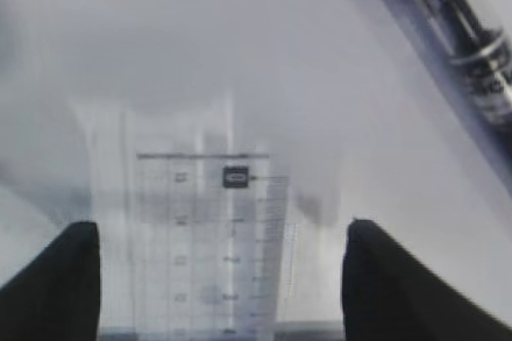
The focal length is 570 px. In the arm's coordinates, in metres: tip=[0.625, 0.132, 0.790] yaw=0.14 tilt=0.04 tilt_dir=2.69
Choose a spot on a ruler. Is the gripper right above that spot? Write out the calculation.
Ruler: pixel (211, 247)
Spot straight below the gripper: (223, 225)
Offset right in the image ≈ -0.003 m
Offset up in the image ≈ -0.007 m
Image right, in the arm's axes = (cos(yaw), sin(yaw)) = (cos(0.14), sin(0.14)) = (0.990, 0.140)
Image up, in the arm's axes = (-sin(yaw), cos(yaw)) = (-0.140, 0.990)
Move = offset right * image right + offset up * image up = -0.003 * (0.990, 0.140) + (-0.007) * (-0.140, 0.990) = (-0.002, -0.007) m
New position = tip + move = (0.625, 0.132) + (-0.002, -0.007) = (0.623, 0.125) m
Distance to move = sqrt((-0.002)^2 + (-0.007)^2) = 0.007 m
Lined up (within 0.02 m)? 0.007 < 0.02, so yes
